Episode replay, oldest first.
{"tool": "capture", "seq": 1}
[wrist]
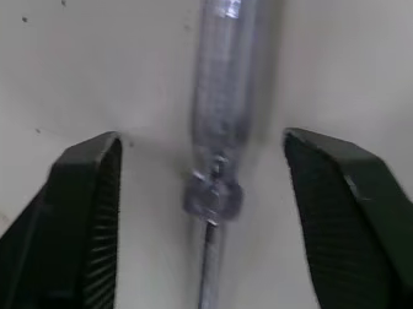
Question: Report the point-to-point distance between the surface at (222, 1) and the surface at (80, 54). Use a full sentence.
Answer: From the surface at (222, 1) to the surface at (80, 54) it is 32 mm.

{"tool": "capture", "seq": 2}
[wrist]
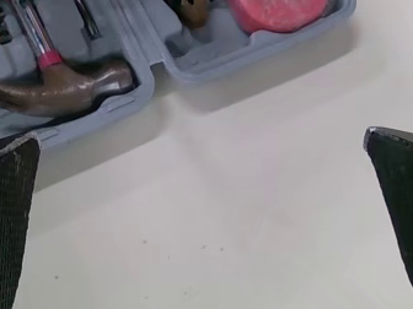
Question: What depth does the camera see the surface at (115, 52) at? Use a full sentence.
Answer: Relative to the camera, the surface at (115, 52) sits at a depth of 251 mm.

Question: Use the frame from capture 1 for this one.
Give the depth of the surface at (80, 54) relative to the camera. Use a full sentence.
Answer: Relative to the camera, the surface at (80, 54) sits at a depth of 99 mm.

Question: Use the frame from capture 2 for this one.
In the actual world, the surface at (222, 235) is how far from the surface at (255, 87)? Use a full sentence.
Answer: The actual distance between the surface at (222, 235) and the surface at (255, 87) is close to 84 mm.

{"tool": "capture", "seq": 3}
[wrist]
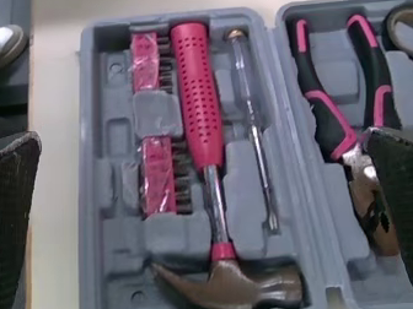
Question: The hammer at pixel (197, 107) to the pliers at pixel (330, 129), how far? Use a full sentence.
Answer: distance from the hammer at pixel (197, 107) to the pliers at pixel (330, 129) is roughly 78 mm

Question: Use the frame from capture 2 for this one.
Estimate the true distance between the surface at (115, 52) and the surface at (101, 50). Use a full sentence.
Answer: Measured in 3D, the distance from the surface at (115, 52) to the surface at (101, 50) is 7 mm.

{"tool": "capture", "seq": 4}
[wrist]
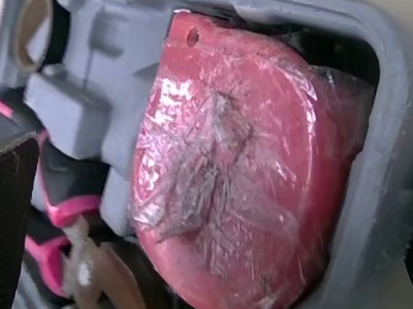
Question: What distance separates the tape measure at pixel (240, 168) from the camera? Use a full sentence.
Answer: The tape measure at pixel (240, 168) has a depth from the camera of 90 mm.

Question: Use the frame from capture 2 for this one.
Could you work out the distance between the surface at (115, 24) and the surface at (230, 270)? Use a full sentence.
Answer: distance from the surface at (115, 24) to the surface at (230, 270) is roughly 142 mm

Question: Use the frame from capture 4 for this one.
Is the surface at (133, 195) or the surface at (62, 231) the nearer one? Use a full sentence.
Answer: Checking the surface at (133, 195) against the surface at (62, 231), the one with less depth is the surface at (133, 195).

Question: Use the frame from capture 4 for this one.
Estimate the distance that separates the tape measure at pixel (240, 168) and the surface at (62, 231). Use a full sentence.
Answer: The distance of the tape measure at pixel (240, 168) from the surface at (62, 231) is about 88 mm.

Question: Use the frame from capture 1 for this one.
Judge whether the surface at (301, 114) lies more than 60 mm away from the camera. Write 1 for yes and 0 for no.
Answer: 1

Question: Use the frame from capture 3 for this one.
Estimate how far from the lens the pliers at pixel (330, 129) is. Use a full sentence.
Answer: The z-distance from the camera to the pliers at pixel (330, 129) is 282 mm.

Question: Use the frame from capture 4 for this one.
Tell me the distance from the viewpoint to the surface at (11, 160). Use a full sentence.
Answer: The z-distance from the camera to the surface at (11, 160) is 85 mm.

